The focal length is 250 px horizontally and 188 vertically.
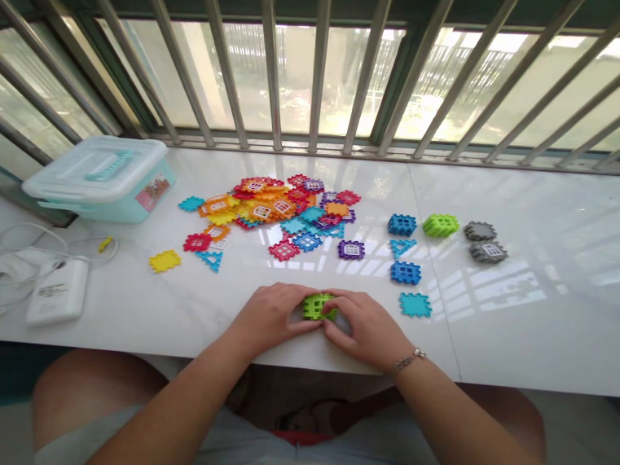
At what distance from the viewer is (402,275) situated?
474 mm

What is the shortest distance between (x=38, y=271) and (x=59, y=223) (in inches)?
6.42

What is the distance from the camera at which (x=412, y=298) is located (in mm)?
453

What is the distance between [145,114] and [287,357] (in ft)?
2.963

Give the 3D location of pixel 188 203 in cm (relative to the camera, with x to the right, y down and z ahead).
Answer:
(-28.4, -8.9, 58.2)

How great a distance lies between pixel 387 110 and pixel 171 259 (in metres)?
0.689

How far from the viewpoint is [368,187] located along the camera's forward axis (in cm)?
97.5

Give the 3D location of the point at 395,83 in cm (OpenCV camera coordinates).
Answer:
(19.5, -45.1, 59.5)

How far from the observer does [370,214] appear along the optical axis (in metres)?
1.105

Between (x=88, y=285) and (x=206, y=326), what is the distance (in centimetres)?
25.0

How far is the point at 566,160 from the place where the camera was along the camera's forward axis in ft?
2.374

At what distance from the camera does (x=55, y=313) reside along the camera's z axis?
0.389 metres

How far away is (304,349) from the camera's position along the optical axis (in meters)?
0.386

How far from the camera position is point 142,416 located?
27.6cm

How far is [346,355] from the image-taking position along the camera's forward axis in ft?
1.188

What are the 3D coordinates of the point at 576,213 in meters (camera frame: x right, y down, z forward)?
(0.844, -0.077, 0.829)
